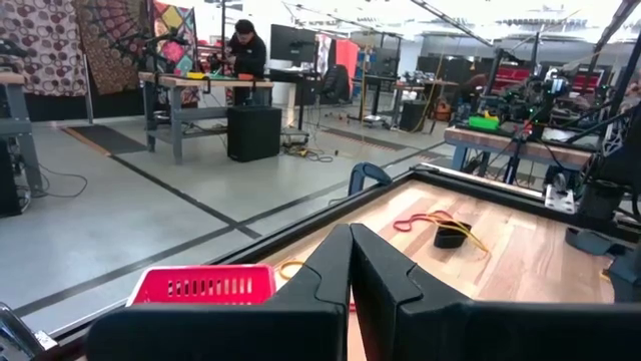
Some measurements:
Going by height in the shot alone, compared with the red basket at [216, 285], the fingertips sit higher.
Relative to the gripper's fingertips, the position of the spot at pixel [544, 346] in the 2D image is lower.
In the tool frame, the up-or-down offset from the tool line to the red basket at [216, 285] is 13.1 cm down.
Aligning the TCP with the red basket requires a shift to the left.
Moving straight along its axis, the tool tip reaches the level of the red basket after 14.8 cm.
